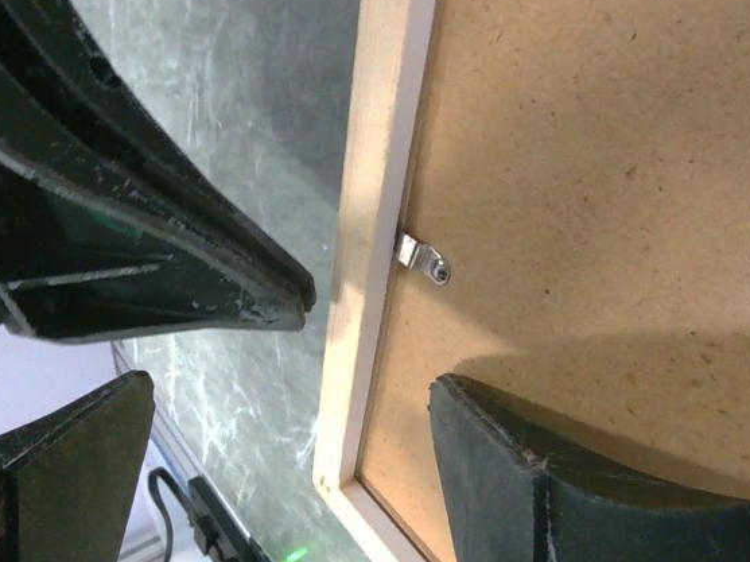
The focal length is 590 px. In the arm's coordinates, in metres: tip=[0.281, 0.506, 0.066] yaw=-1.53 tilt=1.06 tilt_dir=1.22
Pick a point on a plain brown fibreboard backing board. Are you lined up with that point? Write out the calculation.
Plain brown fibreboard backing board: pixel (642, 189)
Going straight down, the gripper lands at: (397, 346)
Gap right in the image ≈ 0.054 m
Gap up in the image ≈ 0.061 m
Image right, in the arm's axes = (cos(yaw), sin(yaw)) = (cos(-1.53), sin(-1.53)) = (0.041, -0.999)
Image up, in the arm's axes = (-sin(yaw), cos(yaw)) = (0.999, 0.041)
Move = gap right · image right + gap up · image up = 0.054 · (0.041, -0.999) + 0.061 · (0.999, 0.041) = (0.063, -0.051) m
Target = tip + move = (0.281, 0.506) + (0.063, -0.051) = (0.344, 0.455) m
Length of the move = √(0.063² + (-0.051)²) = 0.081 m
Lined up (within 0.02 m)? 0.081 ≥ 0.02, so no
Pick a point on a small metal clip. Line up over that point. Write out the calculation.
Small metal clip: pixel (416, 254)
Going straight down, the gripper lands at: (397, 346)
Gap right in the image ≈ 0.005 m
Gap up in the image ≈ 0.031 m
Image right, in the arm's axes = (cos(yaw), sin(yaw)) = (cos(-1.53), sin(-1.53)) = (0.041, -0.999)
Image up, in the arm's axes = (-sin(yaw), cos(yaw)) = (0.999, 0.041)
Move = gap right · image right + gap up · image up = 0.005 · (0.041, -0.999) + 0.031 · (0.999, 0.041) = (0.031, -0.004) m
Target = tip + move = (0.281, 0.506) + (0.031, -0.004) = (0.312, 0.502) m
Length of the move = √(0.031² + (-0.004)²) = 0.031 m
Lined up to begin with (within 0.02 m)? 0.031 ≥ 0.02, so no
